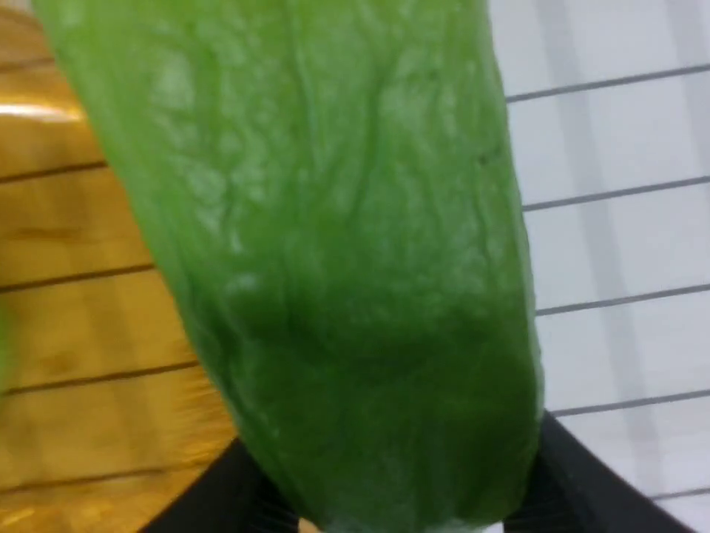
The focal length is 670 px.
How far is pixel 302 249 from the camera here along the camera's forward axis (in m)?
0.078

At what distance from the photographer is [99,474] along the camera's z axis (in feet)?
0.868

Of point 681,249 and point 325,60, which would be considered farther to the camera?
point 681,249

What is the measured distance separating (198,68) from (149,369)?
0.661 ft

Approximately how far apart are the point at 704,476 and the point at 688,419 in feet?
0.079

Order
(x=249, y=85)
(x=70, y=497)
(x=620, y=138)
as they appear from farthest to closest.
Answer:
(x=70, y=497) > (x=620, y=138) > (x=249, y=85)

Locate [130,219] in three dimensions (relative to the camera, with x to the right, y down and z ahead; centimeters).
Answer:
(-8.2, -1.7, 24.9)

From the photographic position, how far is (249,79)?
7.6cm

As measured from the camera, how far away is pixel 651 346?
0.252 meters

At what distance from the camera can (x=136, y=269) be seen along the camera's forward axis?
0.830ft

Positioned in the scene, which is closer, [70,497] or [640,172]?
[640,172]

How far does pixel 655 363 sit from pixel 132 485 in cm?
20.8

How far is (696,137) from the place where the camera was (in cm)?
24.5

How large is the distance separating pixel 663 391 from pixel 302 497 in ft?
0.684

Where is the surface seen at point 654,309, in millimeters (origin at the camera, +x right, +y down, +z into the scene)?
(113, 16, 251)

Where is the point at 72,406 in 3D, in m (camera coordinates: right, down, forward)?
(-0.108, 0.054, 0.261)

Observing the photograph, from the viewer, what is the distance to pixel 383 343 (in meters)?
0.081

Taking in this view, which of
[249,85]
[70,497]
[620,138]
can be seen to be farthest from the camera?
[70,497]

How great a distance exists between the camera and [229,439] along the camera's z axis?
261 millimetres

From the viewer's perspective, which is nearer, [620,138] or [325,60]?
[325,60]

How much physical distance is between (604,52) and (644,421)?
0.139 meters

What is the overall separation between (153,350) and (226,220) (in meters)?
0.193

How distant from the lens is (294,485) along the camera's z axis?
0.286 feet
